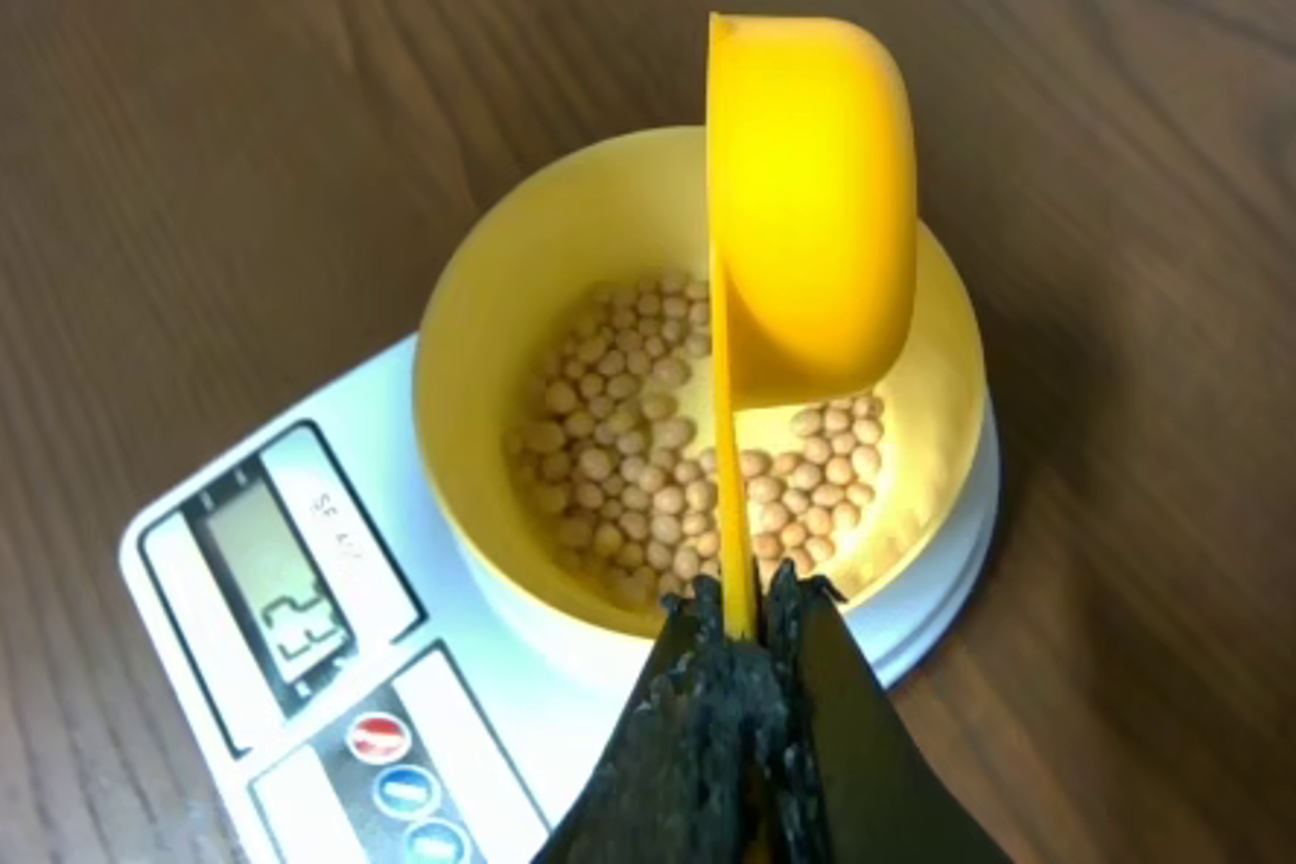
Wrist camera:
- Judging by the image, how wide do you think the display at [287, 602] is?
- 1.9cm
